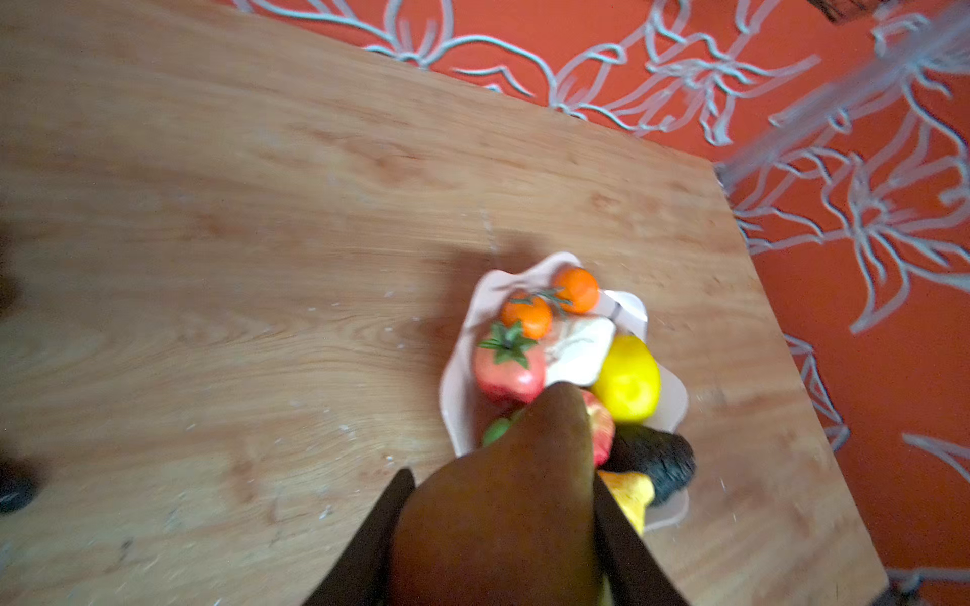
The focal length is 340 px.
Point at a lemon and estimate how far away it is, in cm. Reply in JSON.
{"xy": [624, 388], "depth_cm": 31.2}
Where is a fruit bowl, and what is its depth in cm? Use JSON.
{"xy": [470, 413], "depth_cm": 26.8}
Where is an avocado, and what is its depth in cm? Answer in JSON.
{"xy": [648, 451], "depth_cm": 27.9}
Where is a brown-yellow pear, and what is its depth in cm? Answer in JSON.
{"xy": [493, 533], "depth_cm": 6.1}
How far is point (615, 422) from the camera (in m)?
0.315
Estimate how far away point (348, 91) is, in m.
0.376
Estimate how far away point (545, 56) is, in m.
0.459
